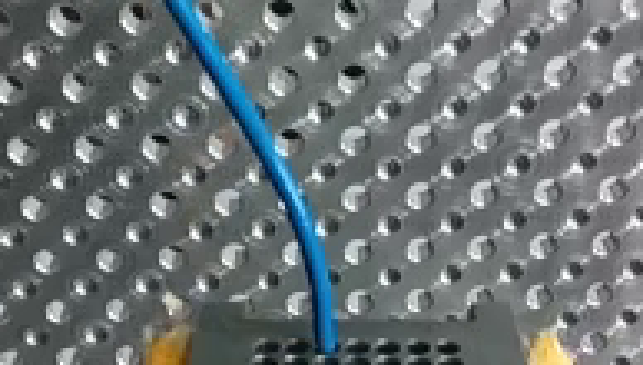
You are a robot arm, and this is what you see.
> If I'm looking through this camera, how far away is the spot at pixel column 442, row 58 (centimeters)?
28.9 centimeters from the camera.
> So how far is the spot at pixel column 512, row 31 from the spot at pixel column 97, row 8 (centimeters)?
roughly 11.7 centimeters
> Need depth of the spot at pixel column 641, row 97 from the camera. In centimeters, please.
It's about 29.5 centimeters away.
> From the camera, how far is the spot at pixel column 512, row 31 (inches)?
About 11.2 inches from the camera.
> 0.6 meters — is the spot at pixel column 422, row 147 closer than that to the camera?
Yep.
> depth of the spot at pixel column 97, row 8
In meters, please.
About 0.283 meters from the camera.
